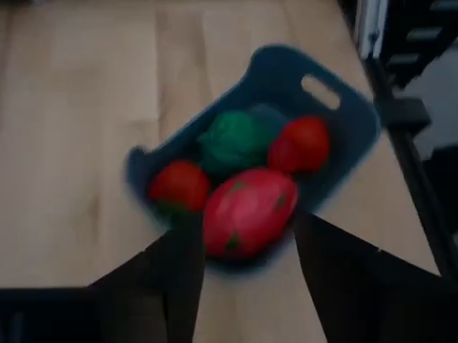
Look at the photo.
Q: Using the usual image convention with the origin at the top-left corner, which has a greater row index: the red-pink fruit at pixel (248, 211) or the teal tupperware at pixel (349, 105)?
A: the red-pink fruit
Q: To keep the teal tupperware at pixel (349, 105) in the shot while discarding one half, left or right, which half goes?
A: left
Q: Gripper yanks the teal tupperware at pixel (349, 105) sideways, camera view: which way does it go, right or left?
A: left
